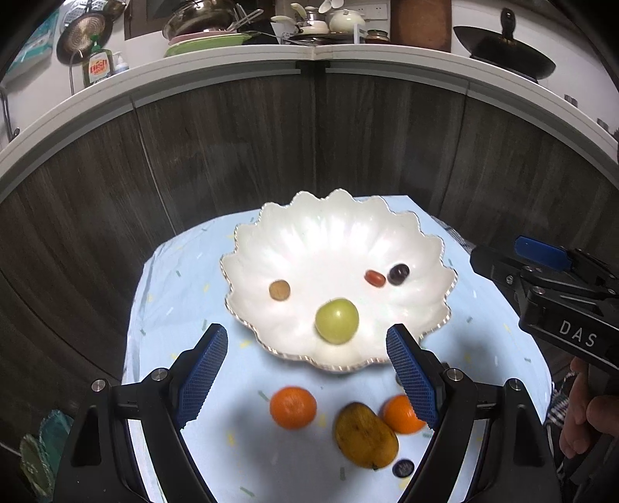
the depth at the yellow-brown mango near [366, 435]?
It's roughly 16.3 cm from the lens.
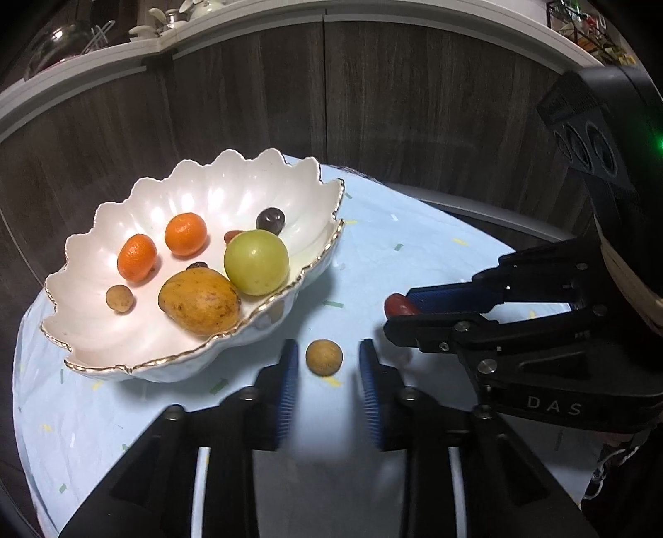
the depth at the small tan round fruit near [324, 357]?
It's roughly 14.6 cm from the lens.
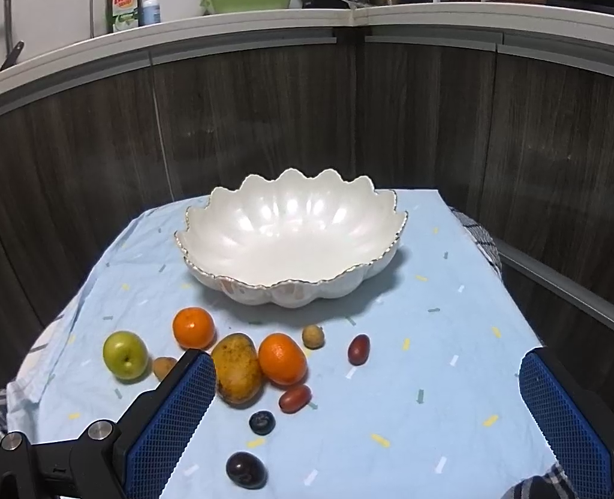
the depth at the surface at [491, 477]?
It's roughly 20.7 cm from the lens.
